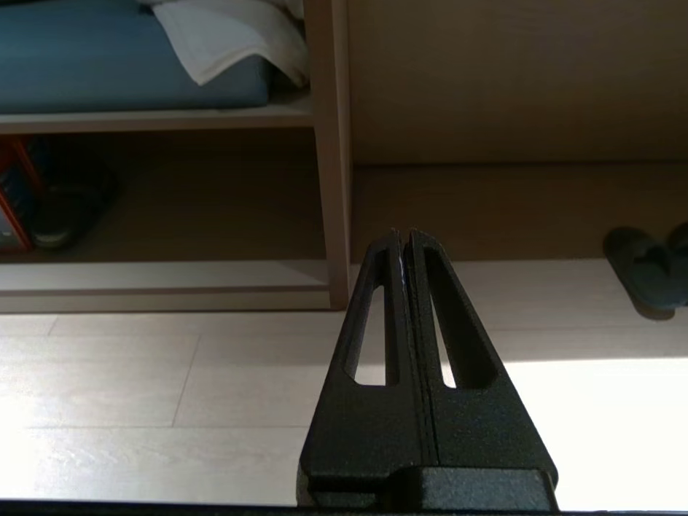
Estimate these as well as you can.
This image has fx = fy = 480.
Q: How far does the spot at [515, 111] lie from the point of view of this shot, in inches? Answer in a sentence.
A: The spot at [515, 111] is at a depth of 47.2 in.
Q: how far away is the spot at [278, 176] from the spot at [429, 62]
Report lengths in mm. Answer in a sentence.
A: The distance separating the spot at [429, 62] and the spot at [278, 176] is roughly 455 mm.
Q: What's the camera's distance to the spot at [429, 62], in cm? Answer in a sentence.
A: The spot at [429, 62] is at a depth of 112.6 cm.
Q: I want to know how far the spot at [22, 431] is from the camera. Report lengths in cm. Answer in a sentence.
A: The distance from the camera to the spot at [22, 431] is 81.5 cm.
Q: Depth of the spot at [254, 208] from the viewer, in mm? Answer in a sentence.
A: In this image, the depth of the spot at [254, 208] is roughly 1097 mm.
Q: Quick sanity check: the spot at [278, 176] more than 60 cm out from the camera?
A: Yes
